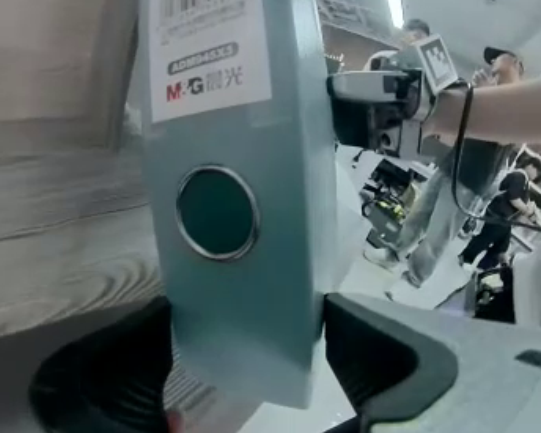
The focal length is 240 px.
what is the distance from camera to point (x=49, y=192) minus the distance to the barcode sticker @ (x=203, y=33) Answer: approximately 124 mm
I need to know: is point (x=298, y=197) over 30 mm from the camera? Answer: yes
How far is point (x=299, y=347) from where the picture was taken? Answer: approximately 76 mm
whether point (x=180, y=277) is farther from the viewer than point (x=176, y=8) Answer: yes
